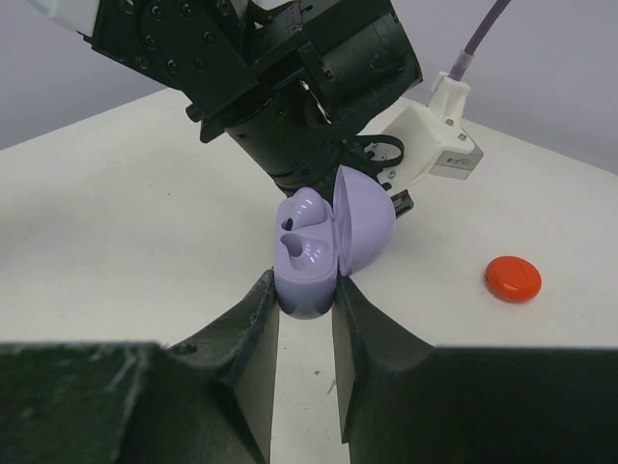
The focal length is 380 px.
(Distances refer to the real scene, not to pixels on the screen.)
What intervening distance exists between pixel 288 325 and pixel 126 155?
38.3cm

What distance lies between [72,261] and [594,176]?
64.4cm

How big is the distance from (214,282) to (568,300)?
34.2 cm

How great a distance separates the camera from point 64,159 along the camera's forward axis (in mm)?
546

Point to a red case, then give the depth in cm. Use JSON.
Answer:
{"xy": [512, 279], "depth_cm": 35.0}

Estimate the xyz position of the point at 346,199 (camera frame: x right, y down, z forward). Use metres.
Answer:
(0.011, -0.011, 0.118)

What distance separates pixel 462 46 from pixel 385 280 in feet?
1.368

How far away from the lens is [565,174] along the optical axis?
492 millimetres

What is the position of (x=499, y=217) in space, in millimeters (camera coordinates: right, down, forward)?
(220, -19, 434)

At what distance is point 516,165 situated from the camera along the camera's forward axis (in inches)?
19.96

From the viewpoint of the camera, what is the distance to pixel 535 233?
41.6 centimetres

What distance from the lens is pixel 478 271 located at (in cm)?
38.0

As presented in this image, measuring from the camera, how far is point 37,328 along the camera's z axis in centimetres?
34.5

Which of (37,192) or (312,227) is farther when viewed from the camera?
(37,192)

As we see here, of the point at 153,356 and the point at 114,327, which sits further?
the point at 114,327

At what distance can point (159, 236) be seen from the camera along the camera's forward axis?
0.427 meters

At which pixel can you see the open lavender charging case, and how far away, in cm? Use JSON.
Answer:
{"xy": [311, 253], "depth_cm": 11.6}

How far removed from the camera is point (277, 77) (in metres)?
0.205

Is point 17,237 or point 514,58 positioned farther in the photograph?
point 514,58
